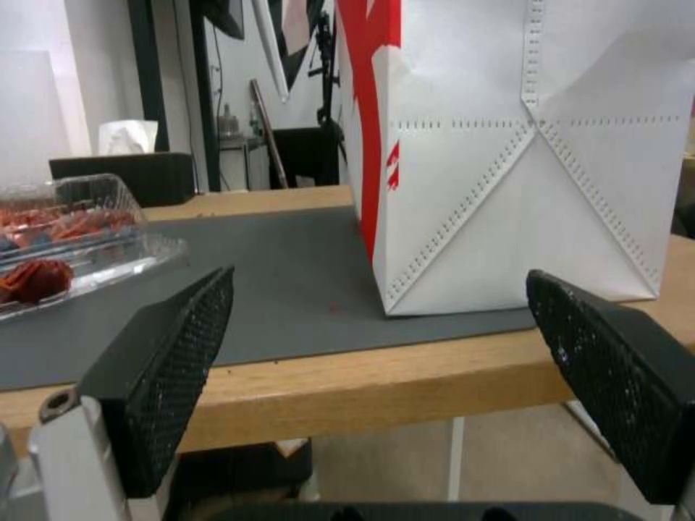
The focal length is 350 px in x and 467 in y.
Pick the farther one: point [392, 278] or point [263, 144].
Point [263, 144]

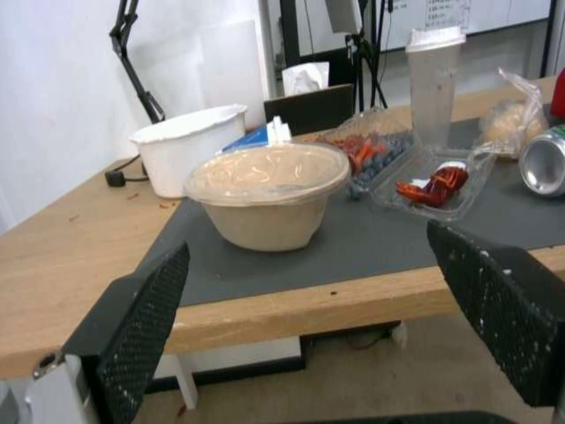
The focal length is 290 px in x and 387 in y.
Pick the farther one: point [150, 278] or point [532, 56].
Point [532, 56]

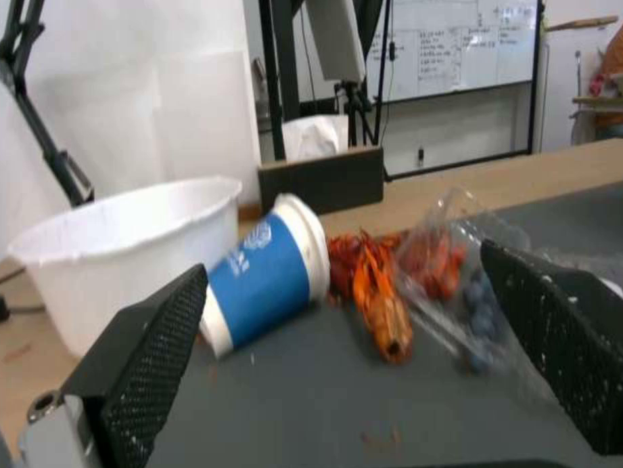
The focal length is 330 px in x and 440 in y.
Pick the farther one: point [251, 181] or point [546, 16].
Point [546, 16]

